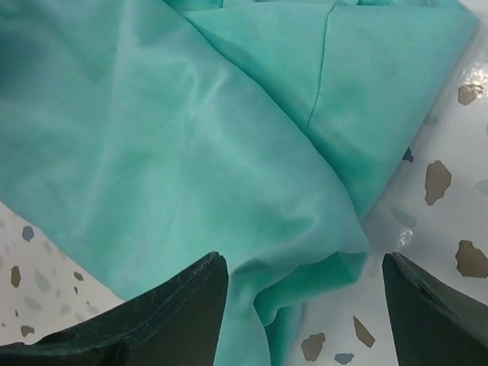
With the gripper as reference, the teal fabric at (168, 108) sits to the left.
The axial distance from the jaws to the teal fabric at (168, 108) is 3 in.
